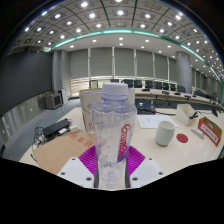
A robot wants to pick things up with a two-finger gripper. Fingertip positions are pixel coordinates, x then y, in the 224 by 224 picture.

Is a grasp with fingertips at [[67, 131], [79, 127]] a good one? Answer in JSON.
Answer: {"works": true}

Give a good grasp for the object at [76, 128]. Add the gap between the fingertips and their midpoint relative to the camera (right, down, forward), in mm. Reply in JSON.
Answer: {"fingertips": [[69, 131], [79, 128]], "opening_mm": 65, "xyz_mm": [-227, 110, 477]}

